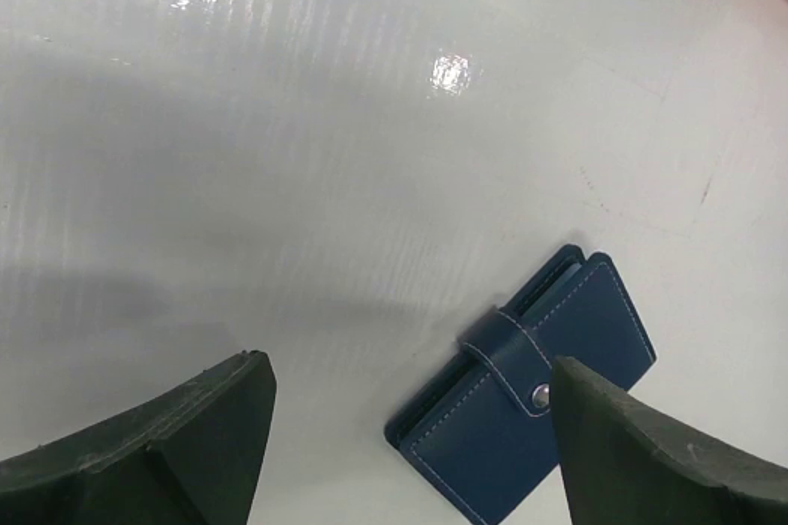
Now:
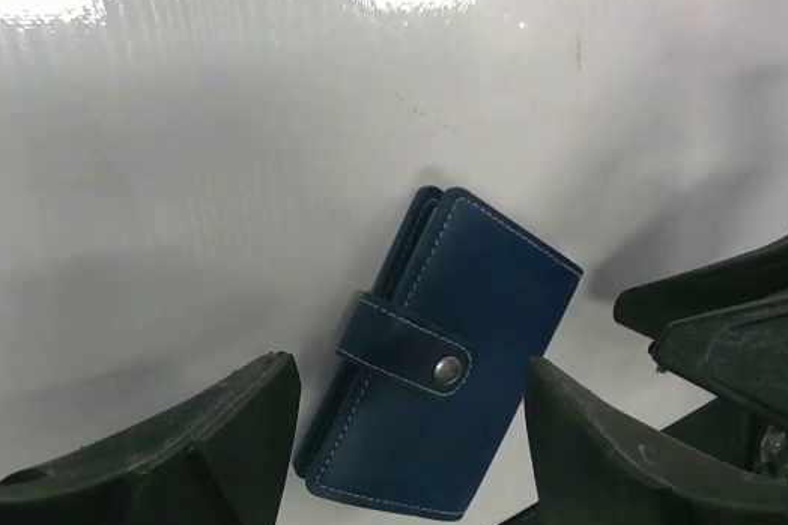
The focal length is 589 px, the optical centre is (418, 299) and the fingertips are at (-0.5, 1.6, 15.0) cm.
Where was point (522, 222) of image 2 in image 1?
[635, 301]
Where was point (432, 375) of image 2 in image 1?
[530, 394]
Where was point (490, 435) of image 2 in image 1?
[542, 468]
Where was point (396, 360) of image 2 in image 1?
[508, 370]
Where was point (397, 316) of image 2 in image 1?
[527, 334]
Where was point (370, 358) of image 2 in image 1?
[492, 360]
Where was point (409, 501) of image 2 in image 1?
[465, 498]
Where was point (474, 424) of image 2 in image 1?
[535, 453]
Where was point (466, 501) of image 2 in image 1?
[498, 520]
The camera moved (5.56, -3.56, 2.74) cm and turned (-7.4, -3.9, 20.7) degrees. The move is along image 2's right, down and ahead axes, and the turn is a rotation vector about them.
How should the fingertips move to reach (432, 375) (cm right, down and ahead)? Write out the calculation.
Same point in image 1: (530, 394)
Lens distortion: small
With the camera's turn undone = (530, 394) rotated by (7.4, 3.9, -20.7) degrees = (583, 267)
Shift in x = 583 - 432 = 151 px
Pixels from centre = 583 - 418 = 165 px
Depth = (focal length × move right - pixels from centre × move ahead) / shift = (589 × 5.56 - 165 × 2.74) / 151 = (3274.84 - 452.1) / 151 = 2822.74 / 151 = 18.7 cm
Right of the camera = (x - centre x) × depth / focal length = (432 - 418) × 18.7 / 589 = 0.4 cm
Down from the camera = (y - centre y) × depth / focal length = (375 - 299) × 18.7 / 589 = 2.4 cm
From the fingertips = (right, down, depth) - fingertips = (0.4, 2.4, 18.7) - (-0.5, 1.6, 15.0) = (0.9, 0.8, 3.7) cm
Would the fingertips close on that exact spot? no
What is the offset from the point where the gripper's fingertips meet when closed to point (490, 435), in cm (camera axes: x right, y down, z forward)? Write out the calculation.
Same point in image 1: (542, 468)
Lens distortion: small
With the camera's turn undone = (542, 468) rotated by (7.4, 3.9, -20.7) degrees = (619, 331)
Shift in x = 619 - 490 = 129 px
Pixels from centre = 619 - 418 = 201 px
Depth = (focal length × move right - pixels from centre × move ahead) / shift = (589 × 5.56 - 201 × 2.74) / 129 = (3274.84 - 550.74) / 129 = 2724.1 / 129 = 21.1 cm
Right of the camera = (x - centre x) × depth / focal length = (490 - 418) × 21.1 / 589 = 2.6 cm
Down from the camera = (y - centre y) × depth / focal length = (435 - 299) × 21.1 / 589 = 4.9 cm
From the fingertips = (right, down, depth) - fingertips = (2.6, 4.9, 21.1) - (-0.5, 1.6, 15.0) = (3.1, 3.3, 6.1) cm
Would the fingertips close on that exact spot? no
